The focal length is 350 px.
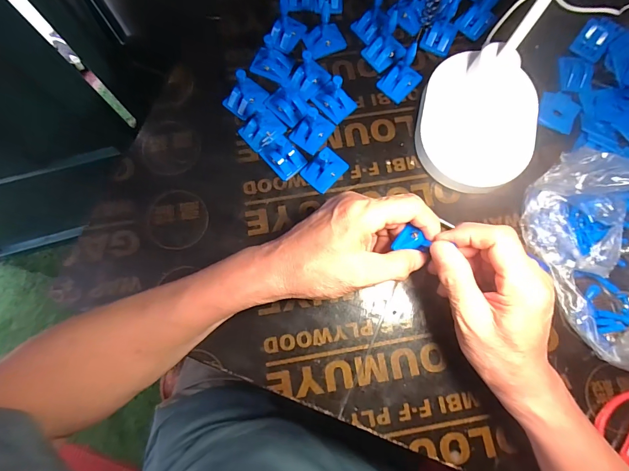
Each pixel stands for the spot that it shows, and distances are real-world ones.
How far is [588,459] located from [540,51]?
428 millimetres

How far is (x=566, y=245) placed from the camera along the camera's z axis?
13.73 inches

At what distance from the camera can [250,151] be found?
0.383m

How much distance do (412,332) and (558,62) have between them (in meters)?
0.365

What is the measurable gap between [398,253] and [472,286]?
0.064 meters

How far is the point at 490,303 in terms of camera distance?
278 millimetres

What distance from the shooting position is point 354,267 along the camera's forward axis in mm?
280

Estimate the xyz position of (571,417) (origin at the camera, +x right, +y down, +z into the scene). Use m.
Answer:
(0.203, 0.144, 0.274)

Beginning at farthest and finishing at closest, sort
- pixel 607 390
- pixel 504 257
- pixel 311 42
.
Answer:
pixel 311 42
pixel 607 390
pixel 504 257

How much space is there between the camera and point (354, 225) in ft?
0.908

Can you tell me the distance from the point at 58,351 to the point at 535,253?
0.438 m

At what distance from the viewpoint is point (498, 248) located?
0.265 metres

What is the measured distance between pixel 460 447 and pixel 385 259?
0.197m

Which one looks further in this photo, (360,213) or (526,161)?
(526,161)

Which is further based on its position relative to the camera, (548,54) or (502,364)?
(548,54)

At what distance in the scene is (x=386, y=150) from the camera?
387 mm

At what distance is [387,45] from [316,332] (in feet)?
1.076

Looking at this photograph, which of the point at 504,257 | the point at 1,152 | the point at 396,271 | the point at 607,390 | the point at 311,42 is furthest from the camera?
the point at 1,152

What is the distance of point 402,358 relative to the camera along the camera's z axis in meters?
0.341

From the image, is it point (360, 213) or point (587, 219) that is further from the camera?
point (587, 219)

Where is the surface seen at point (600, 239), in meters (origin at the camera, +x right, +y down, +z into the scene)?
(0.289, 0.004, 0.351)

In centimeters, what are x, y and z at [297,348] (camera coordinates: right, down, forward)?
(-1.7, 11.1, 34.1)

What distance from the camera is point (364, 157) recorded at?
38.5 cm
